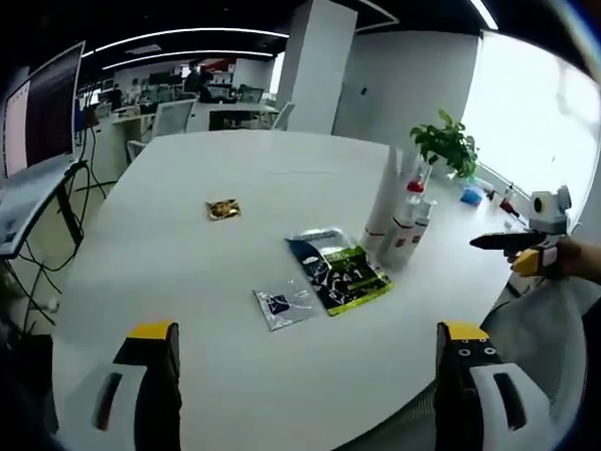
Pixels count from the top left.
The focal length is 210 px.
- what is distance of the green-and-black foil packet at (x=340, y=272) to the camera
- 30.2 cm
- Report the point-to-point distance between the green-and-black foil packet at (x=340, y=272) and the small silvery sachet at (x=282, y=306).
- 10.3 cm
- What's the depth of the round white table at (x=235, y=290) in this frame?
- 25.3 cm
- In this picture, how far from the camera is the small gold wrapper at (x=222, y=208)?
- 39.5 cm
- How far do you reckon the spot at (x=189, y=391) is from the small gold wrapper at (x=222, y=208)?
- 32.2 cm
